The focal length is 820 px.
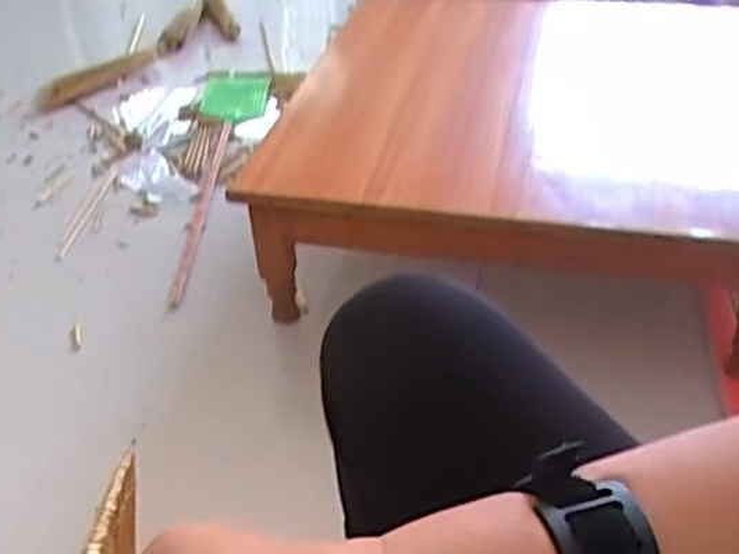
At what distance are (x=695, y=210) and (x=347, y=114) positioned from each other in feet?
1.435

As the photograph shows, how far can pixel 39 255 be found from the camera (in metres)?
1.299

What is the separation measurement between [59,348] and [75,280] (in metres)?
0.144

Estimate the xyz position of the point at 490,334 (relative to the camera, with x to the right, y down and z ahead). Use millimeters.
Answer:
(67, 32, 449)

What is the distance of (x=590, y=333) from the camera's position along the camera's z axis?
1108 millimetres

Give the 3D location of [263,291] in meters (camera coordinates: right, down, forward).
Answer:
(-0.145, 0.020, 1.130)

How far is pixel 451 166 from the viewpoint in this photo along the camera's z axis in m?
0.978

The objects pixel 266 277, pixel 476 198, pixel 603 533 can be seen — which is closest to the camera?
pixel 603 533

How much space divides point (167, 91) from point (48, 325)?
0.694 metres

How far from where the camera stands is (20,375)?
1112mm

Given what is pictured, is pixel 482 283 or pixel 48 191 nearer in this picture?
pixel 482 283

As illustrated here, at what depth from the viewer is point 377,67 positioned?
41.08 inches

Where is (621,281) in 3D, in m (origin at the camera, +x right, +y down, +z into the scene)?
(0.316, 0.006, 1.016)

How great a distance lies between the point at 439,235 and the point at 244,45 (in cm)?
96.8

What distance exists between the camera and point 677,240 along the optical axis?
95.4cm

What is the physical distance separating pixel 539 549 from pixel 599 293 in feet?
2.630

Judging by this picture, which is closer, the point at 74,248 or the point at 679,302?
the point at 679,302

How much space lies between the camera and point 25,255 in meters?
1.305

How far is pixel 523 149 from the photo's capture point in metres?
1.026

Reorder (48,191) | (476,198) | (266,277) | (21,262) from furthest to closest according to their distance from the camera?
(48,191)
(21,262)
(266,277)
(476,198)

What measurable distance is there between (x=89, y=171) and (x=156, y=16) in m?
0.528

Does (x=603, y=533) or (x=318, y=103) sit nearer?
(x=603, y=533)

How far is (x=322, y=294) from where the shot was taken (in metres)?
1.148
